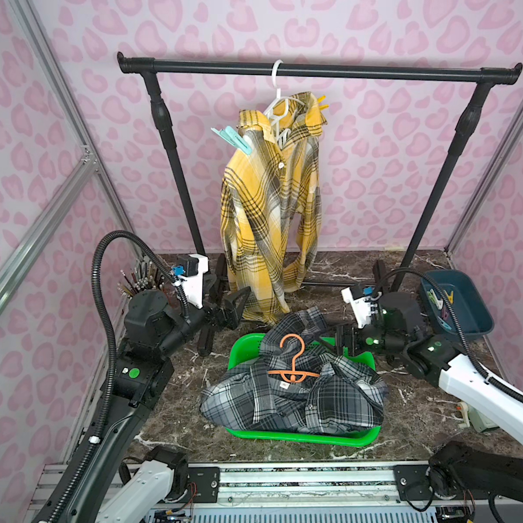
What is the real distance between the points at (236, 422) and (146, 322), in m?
0.383
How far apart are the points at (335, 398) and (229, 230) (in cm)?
44.6
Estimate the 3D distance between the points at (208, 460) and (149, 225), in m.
0.809
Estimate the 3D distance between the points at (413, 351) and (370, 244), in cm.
74.4
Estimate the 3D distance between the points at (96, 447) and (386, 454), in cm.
65.8
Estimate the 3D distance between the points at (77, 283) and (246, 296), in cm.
58.2
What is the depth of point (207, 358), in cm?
96.6
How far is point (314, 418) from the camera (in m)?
0.719
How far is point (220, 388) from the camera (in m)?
0.754
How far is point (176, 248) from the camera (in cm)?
127.9
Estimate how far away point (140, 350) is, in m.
0.513
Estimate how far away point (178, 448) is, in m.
0.809
